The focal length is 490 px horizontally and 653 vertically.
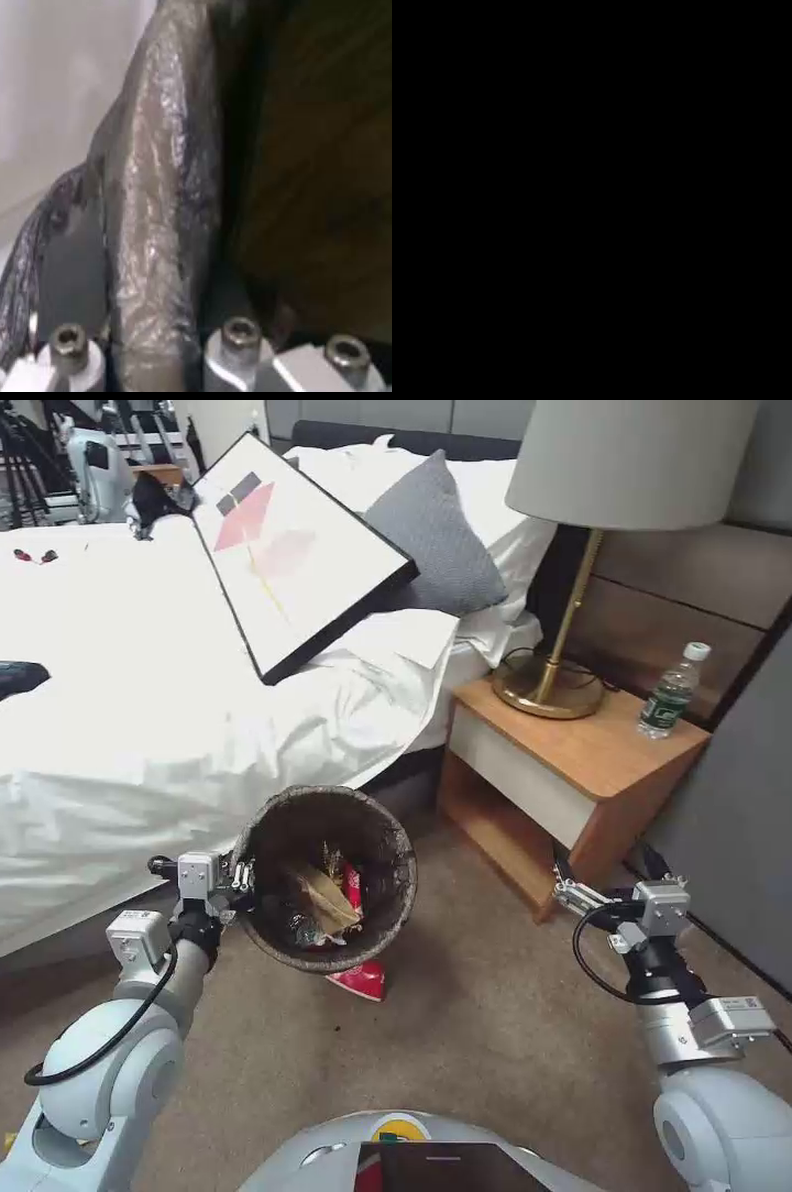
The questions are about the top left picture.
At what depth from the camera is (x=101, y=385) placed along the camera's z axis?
9.2 cm

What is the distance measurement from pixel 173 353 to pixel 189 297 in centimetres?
1.1

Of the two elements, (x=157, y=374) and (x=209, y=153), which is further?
(x=209, y=153)

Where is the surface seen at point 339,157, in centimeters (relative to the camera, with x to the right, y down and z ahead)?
(5.6, -1.2, 21.4)

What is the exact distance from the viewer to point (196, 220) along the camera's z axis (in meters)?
0.11

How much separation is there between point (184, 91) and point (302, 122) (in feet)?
0.30

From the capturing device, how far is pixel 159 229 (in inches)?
4.15

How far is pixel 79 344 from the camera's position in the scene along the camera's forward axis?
0.301 ft

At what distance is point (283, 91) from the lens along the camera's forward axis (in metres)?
0.18

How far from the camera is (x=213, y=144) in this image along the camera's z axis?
119mm

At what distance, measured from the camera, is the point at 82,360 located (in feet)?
0.30

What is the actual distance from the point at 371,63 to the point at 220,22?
8.7 cm

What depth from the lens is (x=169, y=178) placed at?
4.32 inches

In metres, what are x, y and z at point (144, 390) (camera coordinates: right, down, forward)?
(-0.010, 0.028, 0.093)

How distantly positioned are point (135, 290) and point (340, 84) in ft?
0.40

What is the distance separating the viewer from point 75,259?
0.374 ft

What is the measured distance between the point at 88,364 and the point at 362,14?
13.3 cm

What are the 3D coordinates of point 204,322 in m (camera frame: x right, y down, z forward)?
(0.001, 0.020, 0.106)
